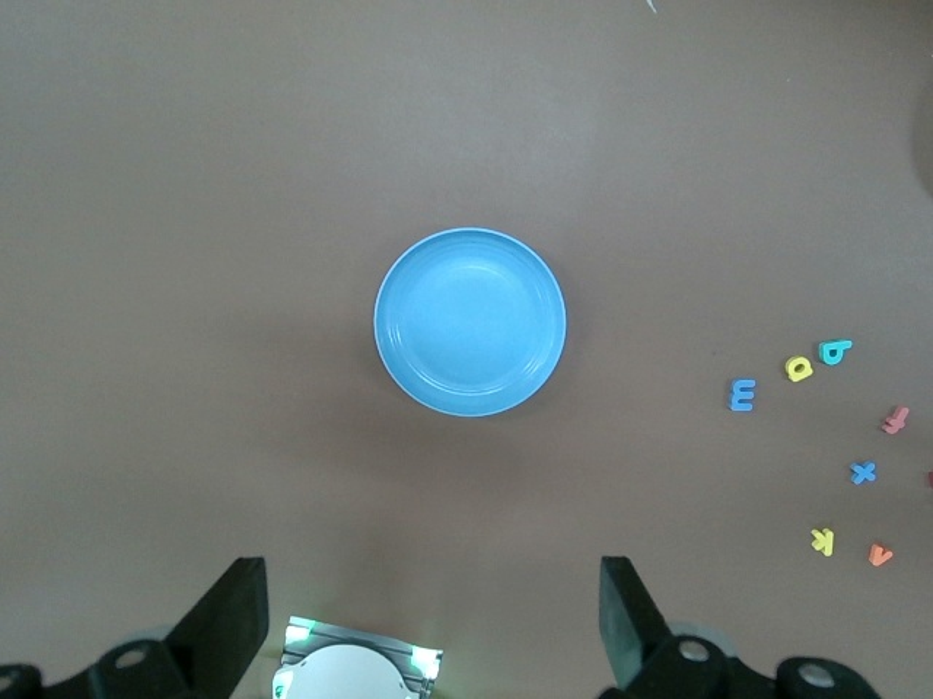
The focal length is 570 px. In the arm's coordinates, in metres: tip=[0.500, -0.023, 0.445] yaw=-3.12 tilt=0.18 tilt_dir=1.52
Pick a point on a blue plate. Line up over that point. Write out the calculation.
Blue plate: pixel (471, 316)
Where the gripper would land: (466, 303)
Offset right in the image: about 0.006 m
Offset up in the image: about -0.014 m
Image right, in the arm's axes = (cos(yaw), sin(yaw)) = (cos(-3.12), sin(-3.12)) = (-1.000, -0.022)
Image up, in the arm's axes = (-sin(yaw), cos(yaw)) = (0.022, -1.000)
Move = offset right * image right + offset up * image up = 0.006 * (-1.000, -0.022) + (-0.014) * (0.022, -1.000) = (-0.006, 0.014) m
Target = tip + move = (0.500, -0.023) + (-0.006, 0.014) = (0.494, -0.009) m
Length of the move = sqrt((-0.006)^2 + 0.014^2) = 0.015 m
Lined up already (within 0.02 m)? 0.015 < 0.02, so yes
